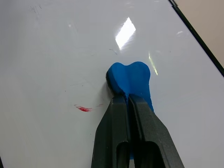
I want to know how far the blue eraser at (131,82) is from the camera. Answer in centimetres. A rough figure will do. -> 11 centimetres
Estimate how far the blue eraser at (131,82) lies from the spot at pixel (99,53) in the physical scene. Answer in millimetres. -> 44 millimetres
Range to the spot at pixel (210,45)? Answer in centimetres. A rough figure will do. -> 14 centimetres
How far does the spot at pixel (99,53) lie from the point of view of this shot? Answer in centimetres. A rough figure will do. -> 13 centimetres
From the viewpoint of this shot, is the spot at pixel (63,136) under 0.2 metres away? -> yes
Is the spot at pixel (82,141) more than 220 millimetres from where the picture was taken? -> no
